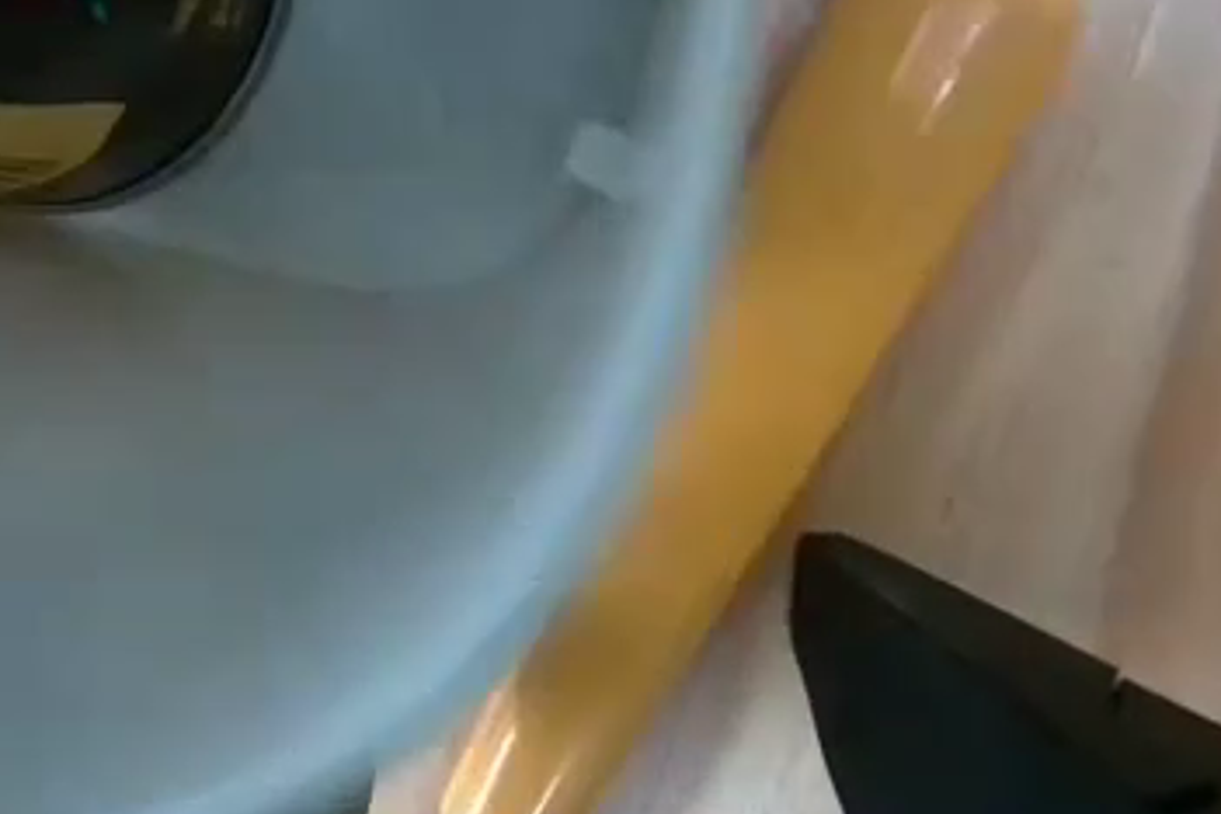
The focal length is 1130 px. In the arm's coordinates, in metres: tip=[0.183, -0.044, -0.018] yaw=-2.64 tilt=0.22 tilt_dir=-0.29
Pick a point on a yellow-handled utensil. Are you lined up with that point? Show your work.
Yellow-handled utensil: pixel (770, 408)
Spot straight below the gripper: (601, 579)
Gap right in the image ≈ 0.015 m
Gap up in the image ≈ 0.019 m
Image right, in the arm's axes = (cos(yaw), sin(yaw)) = (cos(-2.64), sin(-2.64)) = (-0.877, -0.481)
Image up, in the arm's axes = (-sin(yaw), cos(yaw)) = (0.481, -0.877)
Move = gap right × image right + gap up × image up = 0.015 × (-0.877, -0.481) + 0.019 × (0.481, -0.877) = (-0.004, -0.024) m
Target = tip + move = (0.183, -0.044) + (-0.004, -0.024) = (0.179, -0.068) m
Distance to move = √((-0.004)² + (-0.024)²) = 0.024 m
Lined up (within 0.02 m)? 0.024 ≥ 0.02, so no
